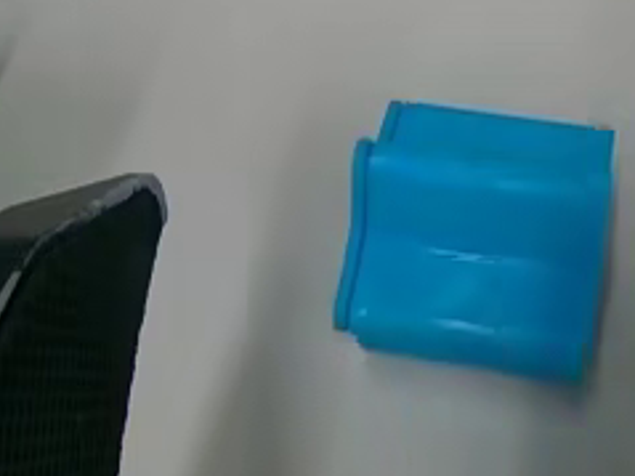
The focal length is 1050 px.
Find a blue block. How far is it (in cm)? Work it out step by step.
Pixel: (479, 243)
Opposite edges: (349, 223), (607, 259)
Apparent size = sqrt((607 - 349)^2 + (259 - 223)^2) = 260 px
Real size ≈ 3.2 cm
Distance from the camera = focal length * real size / apparent size = 1050 * 3.2 / 260 = 12.9 cm
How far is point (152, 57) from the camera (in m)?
0.180
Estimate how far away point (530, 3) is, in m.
0.181
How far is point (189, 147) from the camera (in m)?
0.166
